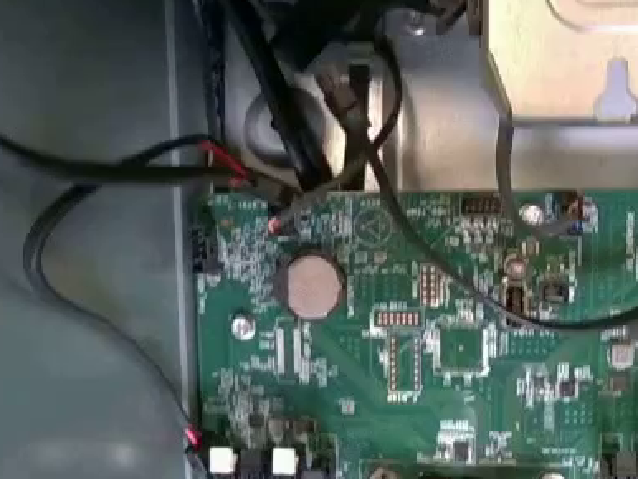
I'd like the distance from the camera to pixel (346, 151). Roughly is fine.
Approximately 23 cm.
I'd like the distance from the camera to pixel (43, 137). Roughly is fine.
Approximately 15 cm.
I'd like the distance from the camera to pixel (248, 450). Roughly is fine.
Approximately 20 cm.
